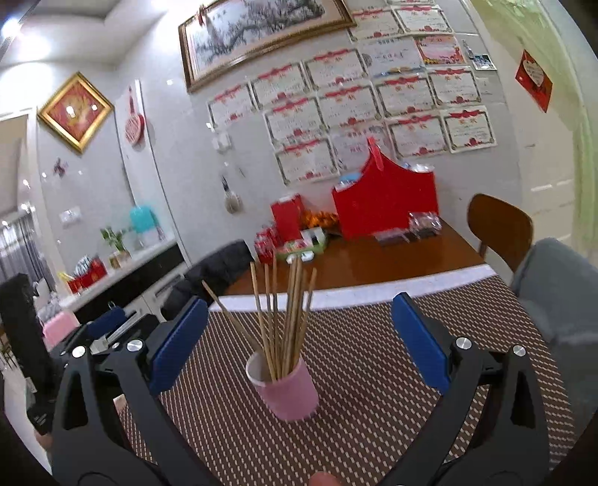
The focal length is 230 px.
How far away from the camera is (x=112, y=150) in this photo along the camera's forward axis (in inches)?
47.67

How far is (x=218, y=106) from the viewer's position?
1052 mm

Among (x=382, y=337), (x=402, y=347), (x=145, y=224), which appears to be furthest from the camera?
(x=145, y=224)

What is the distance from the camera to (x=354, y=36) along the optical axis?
0.767 metres

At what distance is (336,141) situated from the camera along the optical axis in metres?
0.983

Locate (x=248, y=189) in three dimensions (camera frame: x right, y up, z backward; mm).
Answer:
(-267, 217, -1173)

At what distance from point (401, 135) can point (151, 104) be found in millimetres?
1522

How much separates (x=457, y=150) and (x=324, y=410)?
1102mm

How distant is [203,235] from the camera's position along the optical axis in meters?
1.360

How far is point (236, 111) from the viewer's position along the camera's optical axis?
40.97 inches

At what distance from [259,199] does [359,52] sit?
35.26 inches

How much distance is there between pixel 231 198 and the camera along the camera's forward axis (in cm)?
120.9

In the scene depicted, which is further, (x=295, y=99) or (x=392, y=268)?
(x=295, y=99)

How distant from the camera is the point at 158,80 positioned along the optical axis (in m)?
1.067

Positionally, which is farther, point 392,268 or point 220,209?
point 220,209

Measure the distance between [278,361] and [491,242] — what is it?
83.3cm

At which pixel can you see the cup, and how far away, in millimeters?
(288, 393), 249 millimeters

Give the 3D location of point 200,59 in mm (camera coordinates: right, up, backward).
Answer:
(-567, 982, -957)
